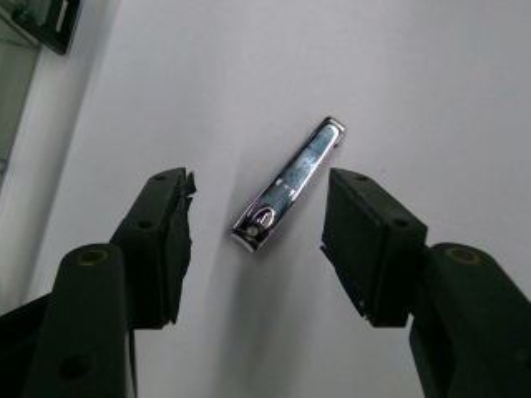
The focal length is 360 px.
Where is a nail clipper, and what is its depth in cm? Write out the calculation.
Pixel: (291, 183)
Edge pixels: (242, 243), (334, 119)
Size in pixels = sqrt((334 - 242)**2 + (243 - 119)**2) = 154 px
Actual size ~ 5.7 cm
Depth = focal length * actual size / size in pixels = 360 * 5.7 / 154 = 13.3 cm
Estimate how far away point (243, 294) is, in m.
0.134
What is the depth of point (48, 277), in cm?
13.4
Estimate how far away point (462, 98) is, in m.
0.138
